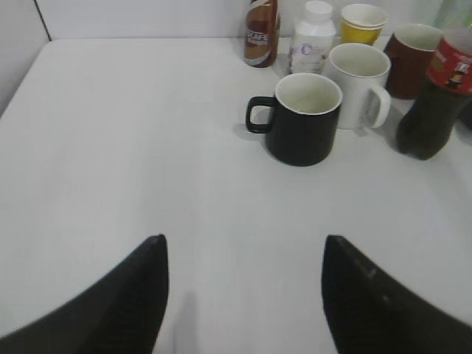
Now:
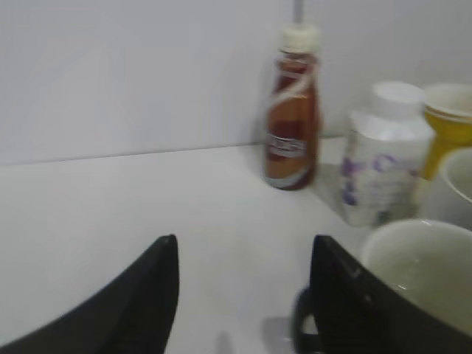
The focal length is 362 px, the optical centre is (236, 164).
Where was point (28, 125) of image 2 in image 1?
[91, 11]
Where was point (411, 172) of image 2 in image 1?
[322, 56]
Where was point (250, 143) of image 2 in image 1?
[236, 36]
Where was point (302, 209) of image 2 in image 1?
[263, 77]
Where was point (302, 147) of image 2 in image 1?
[266, 39]
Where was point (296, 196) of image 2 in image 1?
[263, 71]
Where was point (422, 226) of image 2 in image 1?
[309, 75]
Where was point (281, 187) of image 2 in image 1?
[253, 65]
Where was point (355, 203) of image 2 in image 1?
[291, 73]
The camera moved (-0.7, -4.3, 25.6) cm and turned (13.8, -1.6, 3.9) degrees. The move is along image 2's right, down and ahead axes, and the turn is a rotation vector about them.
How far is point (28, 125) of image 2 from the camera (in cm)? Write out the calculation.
Match in image 1: (91, 11)
Lens distortion: small
Corrected for the turn = (91, 11) rotated by (-13.8, 1.6, -3.9) degrees = (105, 116)
Disparity in x = 105 - 28 = 77 px
Pixels from centre = 105 - 236 = -131 px
Depth = (focal length × move right - pixels from centre × move ahead) / disparity = (362 × (-0.7) - (-131) × 25.6) / 77 = (-253.4 - (-3353.6)) / 77 = 3100.2 / 77 = 40.3 cm
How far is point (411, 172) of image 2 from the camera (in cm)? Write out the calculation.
Match in image 1: (322, 56)
Lens distortion: small
Corrected for the turn = (322, 56) rotated by (-13.8, 1.6, -3.9) degrees = (324, 140)
Disparity in x = 324 - 411 = -87 px
Pixels from centre = 324 - 236 = 88 px
Depth = (focal length × move right - pixels from centre × move ahead) / disparity = (362 × (-0.7) - 88 × 25.6) / (-87) = (-253.4 - 2252.8) / (-87) = -2506.2 / (-87) = 28.8 cm
